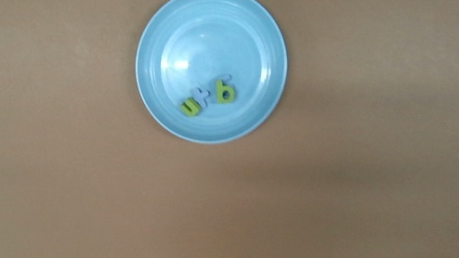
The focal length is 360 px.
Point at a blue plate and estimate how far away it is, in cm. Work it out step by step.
Position in the image: (211, 35)
Edge pixels: (136, 65), (286, 65)
Apparent size = 286 - 136 = 150 px
Physical size ~ 19.9 cm
Distance from the camera = focal length * physical size / apparent size = 360 * 19.9 / 150 = 47.8 cm
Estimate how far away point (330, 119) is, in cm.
50.6
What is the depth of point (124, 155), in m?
0.542
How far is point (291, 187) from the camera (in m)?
0.537
